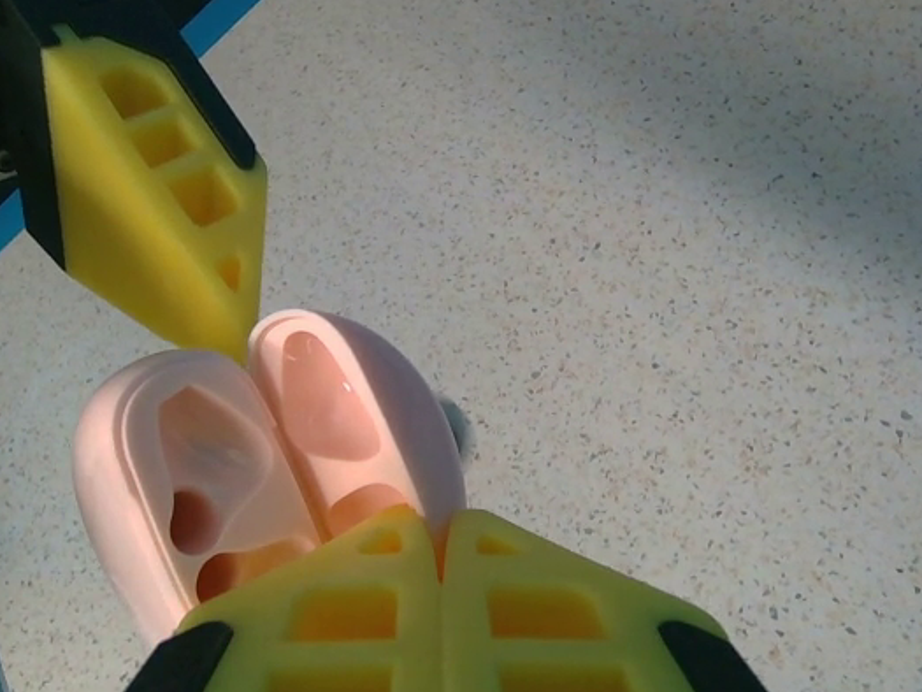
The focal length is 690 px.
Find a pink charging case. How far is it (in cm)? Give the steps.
Location: (216, 469)
Opposite edges: (87, 525), (429, 388)
Size in pixels = sqrt((429 - 87)^2 + (525 - 388)^2) = 368 px
Physical size ≈ 4.5 cm
Depth = focal length * physical size / size in pixels = 690 * 4.5 / 368 = 8.4 cm
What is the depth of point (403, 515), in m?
0.09
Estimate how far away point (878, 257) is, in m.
0.34
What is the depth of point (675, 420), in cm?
34.0
